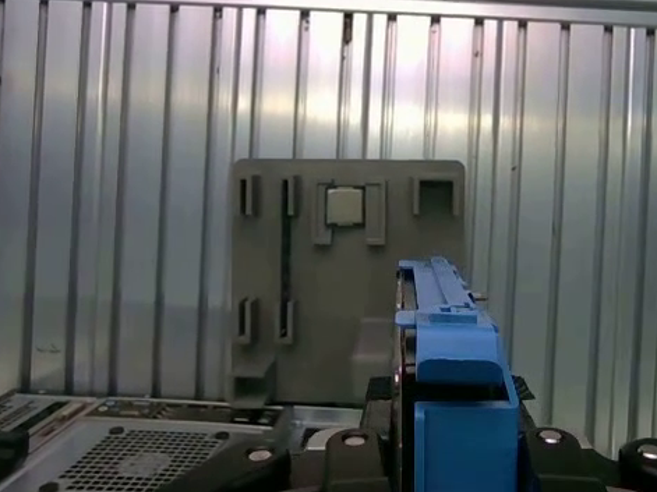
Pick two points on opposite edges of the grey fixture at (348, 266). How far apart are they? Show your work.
True size ≈ 21.9 cm
Edge pixels: (348, 160), (348, 404)
Size in pixels = 404 - 160 = 244 px
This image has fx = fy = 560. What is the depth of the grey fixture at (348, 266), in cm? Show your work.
Depth = focal length × true size / size in pixels = 560 × 21.9 / 244 = 50.3 cm
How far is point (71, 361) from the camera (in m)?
0.499
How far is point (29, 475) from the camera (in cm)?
35.5
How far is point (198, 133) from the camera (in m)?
0.502
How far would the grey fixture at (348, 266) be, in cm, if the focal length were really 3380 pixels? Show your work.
Depth = focal length × true size / size in pixels = 3380 × 21.9 / 244 = 303.4 cm
